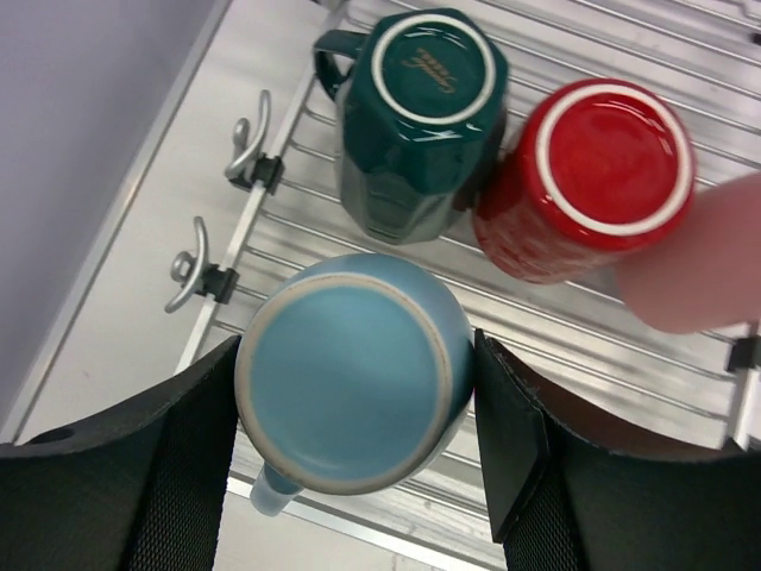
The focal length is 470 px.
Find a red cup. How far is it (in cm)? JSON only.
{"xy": [596, 183], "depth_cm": 20.0}
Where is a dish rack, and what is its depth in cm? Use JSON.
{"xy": [691, 50], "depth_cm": 35.8}
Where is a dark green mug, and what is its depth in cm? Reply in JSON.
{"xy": [419, 98], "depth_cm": 17.4}
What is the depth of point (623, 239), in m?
0.198
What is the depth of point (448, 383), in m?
0.121
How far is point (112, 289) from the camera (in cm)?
31.5
